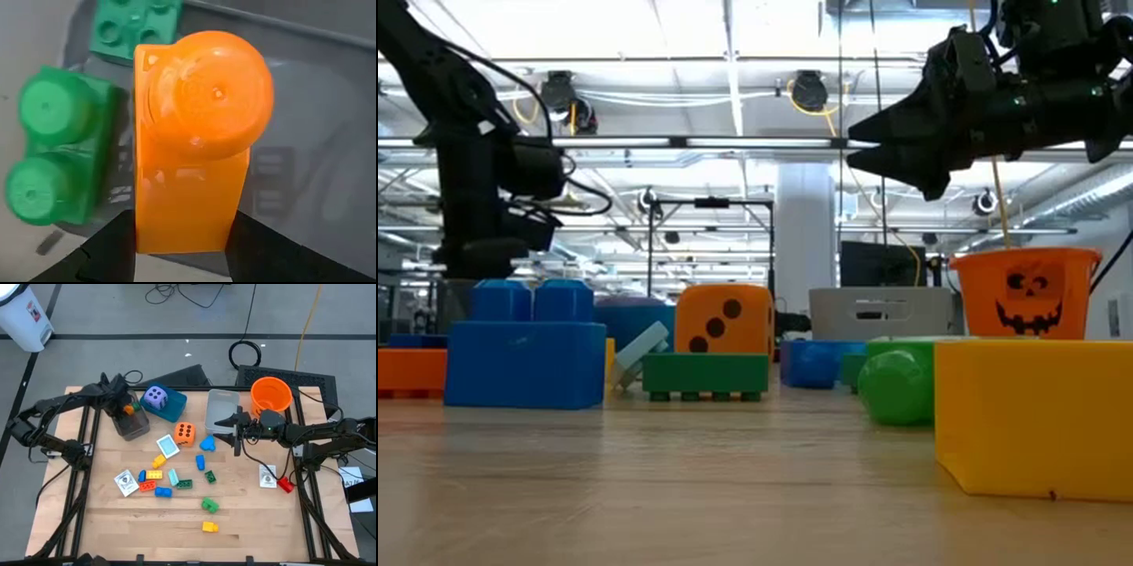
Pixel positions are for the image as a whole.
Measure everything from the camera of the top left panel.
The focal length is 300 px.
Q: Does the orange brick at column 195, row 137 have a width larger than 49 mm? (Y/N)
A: N
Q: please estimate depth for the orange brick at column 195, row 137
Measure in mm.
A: 63
